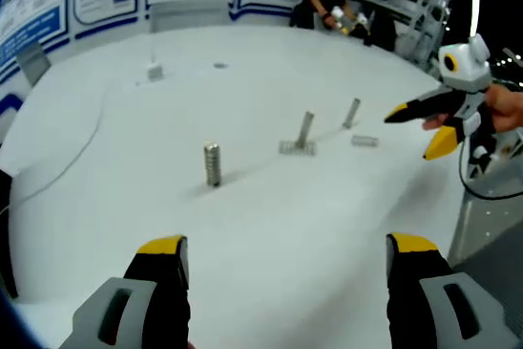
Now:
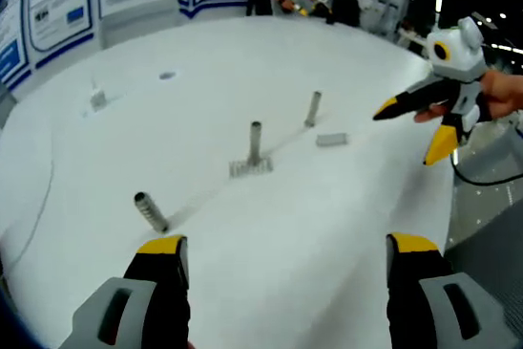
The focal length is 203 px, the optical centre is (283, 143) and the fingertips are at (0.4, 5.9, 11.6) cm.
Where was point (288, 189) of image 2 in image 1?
[327, 172]
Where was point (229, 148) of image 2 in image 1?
[279, 131]
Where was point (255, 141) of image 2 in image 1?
[304, 127]
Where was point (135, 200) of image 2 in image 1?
[205, 147]
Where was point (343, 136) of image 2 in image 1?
[373, 140]
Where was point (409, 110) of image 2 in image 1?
[418, 116]
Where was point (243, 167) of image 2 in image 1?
[291, 148]
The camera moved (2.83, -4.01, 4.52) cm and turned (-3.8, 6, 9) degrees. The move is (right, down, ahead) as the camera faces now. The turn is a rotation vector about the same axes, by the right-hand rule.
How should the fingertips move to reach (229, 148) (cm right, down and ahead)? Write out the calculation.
In image 1: (279, 131)
Lens distortion: small
Corrected for the turn = (279, 131) rotated by (3.8, -6, -9) degrees = (255, 120)
Shift in y = 120 − 148 = -28 px
Pixels from centre = 120 − 143 = -23 px
Depth = (focal length × move down − pixels from centre × move ahead) / shift = (203 × (-4.01) − (-23) × 4.52) / (-28) = (-814.03 − (-103.96)) / (-28) = -710.07 / (-28) = 25.4 cm
Right of the camera ≈ -7.0 cm
Down from the camera ≈ 0.7 cm
From the fingertips = (right, down, depth) − fingertips = (-7.0, 0.7, 25.4) − (0.4, 5.9, 11.6) = (-7.4, -5.2, 13.8) cm
Between the fingers? no
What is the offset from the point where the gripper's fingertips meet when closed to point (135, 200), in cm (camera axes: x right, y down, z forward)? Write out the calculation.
In image 1: (205, 147)
Lens distortion: too large to triangulate
Estimated depth ≈ 12.6 cm
Right of the camera ≈ -11.8 cm
Down from the camera ≈ 4.6 cm
From the fingertips = (right, down, depth) − fingertips = (-11.8, 4.6, 12.6) − (0.4, 5.9, 11.6) = (-12.2, -1.3, 1.0) cm
Between the fingers? no
